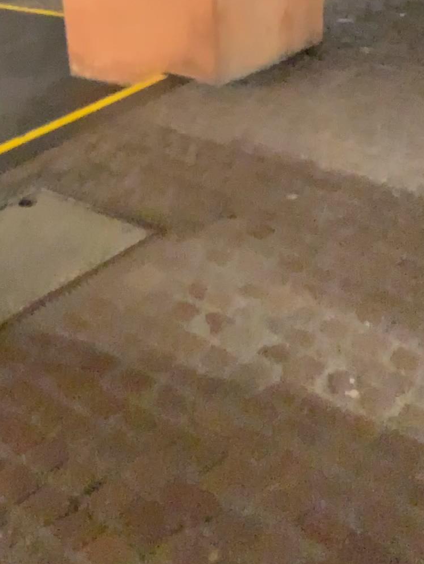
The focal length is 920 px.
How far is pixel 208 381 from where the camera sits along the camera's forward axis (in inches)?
89.1

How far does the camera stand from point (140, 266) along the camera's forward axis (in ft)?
9.02

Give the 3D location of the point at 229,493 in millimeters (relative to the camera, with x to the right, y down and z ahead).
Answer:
(35, 430, 1928)

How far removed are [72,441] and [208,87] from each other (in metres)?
2.46

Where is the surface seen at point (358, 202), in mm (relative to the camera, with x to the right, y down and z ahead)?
(492, -270, 3133)

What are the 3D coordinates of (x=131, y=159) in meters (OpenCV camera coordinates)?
(-0.30, -0.46, 3.44)

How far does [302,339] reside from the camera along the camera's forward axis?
243cm

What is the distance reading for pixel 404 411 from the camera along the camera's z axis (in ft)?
7.15

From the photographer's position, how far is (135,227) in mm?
2965

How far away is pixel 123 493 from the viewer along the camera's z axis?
1916 mm

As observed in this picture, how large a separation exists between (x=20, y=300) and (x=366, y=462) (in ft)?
3.54

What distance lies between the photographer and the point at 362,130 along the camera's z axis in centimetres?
373

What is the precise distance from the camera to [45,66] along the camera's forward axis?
4.85 m

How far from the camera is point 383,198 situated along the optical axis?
3161 mm
